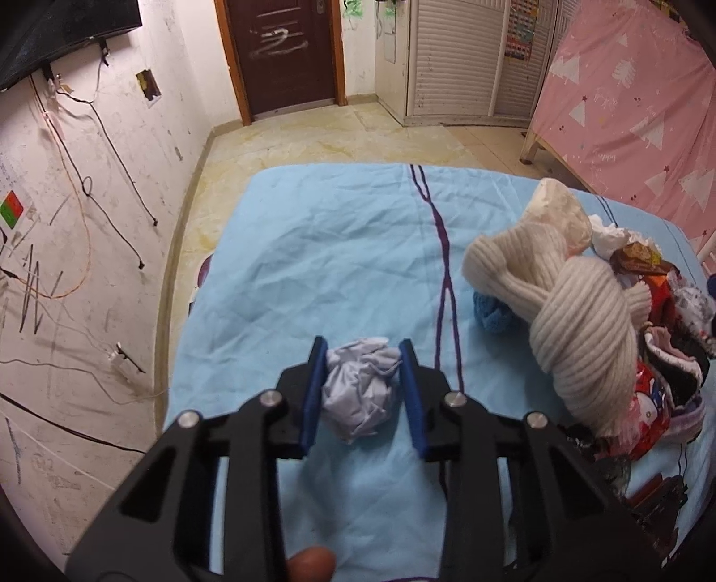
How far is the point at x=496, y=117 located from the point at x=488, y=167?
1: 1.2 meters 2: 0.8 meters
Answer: 2
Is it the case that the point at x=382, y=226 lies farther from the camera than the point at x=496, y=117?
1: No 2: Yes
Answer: 1
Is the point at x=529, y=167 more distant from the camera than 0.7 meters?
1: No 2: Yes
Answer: 2
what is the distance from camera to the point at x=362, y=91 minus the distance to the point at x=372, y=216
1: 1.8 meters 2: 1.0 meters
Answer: 1
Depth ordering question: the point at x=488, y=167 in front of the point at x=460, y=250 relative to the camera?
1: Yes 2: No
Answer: 2
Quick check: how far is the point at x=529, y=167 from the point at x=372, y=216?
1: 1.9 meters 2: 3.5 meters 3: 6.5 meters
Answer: 1
